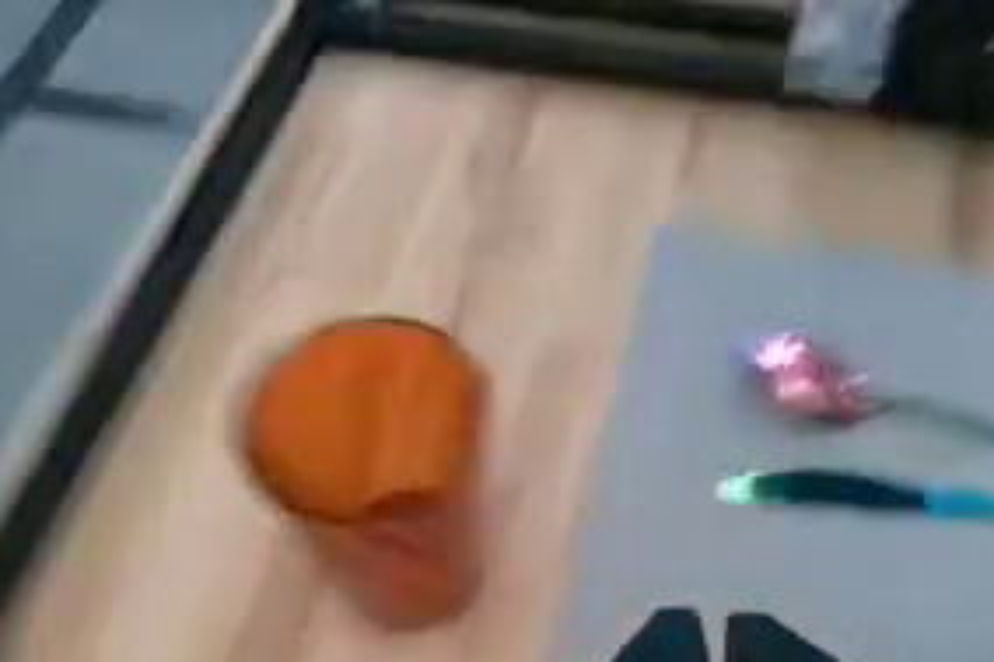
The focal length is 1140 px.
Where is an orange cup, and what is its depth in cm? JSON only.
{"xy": [362, 408], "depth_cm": 42.1}
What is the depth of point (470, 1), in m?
0.720
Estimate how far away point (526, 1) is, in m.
0.714
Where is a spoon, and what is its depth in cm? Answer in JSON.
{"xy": [820, 394], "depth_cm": 54.2}
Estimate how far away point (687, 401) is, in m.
0.551
